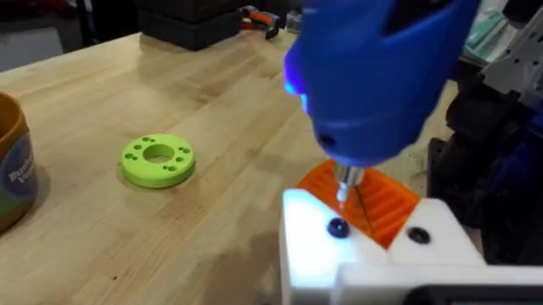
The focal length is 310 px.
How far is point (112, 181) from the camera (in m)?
0.369
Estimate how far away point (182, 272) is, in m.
0.294
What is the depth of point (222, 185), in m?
0.393
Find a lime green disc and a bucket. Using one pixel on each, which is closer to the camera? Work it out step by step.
Lime green disc: at (157, 159), depth ≈ 40.7 cm
Bucket: at (13, 161), depth ≈ 26.9 cm
Compare the depths: 26.9 < 40.7
Closer to the camera: bucket
